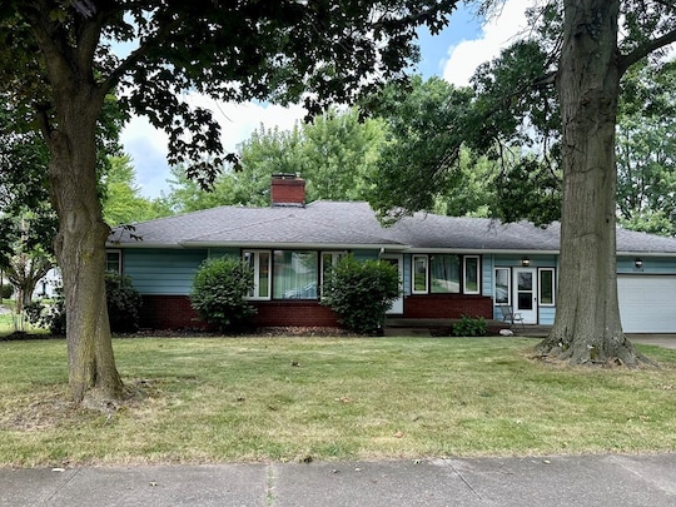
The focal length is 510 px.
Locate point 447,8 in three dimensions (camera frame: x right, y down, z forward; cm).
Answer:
(194, -434, 908)

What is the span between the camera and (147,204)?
3322 cm

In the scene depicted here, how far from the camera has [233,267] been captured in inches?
544

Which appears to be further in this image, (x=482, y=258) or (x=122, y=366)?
(x=482, y=258)

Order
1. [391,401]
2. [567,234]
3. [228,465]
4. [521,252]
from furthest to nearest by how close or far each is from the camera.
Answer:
[521,252] → [567,234] → [391,401] → [228,465]

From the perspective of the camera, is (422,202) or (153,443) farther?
(422,202)

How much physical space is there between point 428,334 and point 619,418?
927 cm

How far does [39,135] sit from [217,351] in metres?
6.87

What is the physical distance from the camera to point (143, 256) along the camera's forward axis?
603 inches

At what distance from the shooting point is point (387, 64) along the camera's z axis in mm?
8504

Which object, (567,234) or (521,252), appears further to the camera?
(521,252)

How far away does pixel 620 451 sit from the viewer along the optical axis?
14.7 ft

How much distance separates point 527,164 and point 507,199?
3.66 feet

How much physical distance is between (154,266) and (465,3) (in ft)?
35.9

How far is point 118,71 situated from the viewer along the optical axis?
20.5 ft

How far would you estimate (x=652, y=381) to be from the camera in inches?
304

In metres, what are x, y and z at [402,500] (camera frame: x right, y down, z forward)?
(0.43, 1.64, 3.39)

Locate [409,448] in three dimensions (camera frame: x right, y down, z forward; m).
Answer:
(0.62, 1.69, 4.42)

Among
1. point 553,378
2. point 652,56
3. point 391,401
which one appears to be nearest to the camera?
point 391,401

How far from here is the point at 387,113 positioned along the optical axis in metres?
12.5

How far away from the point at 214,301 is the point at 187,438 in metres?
9.03

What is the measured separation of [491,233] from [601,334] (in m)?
9.42

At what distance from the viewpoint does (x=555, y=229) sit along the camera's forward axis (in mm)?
19431
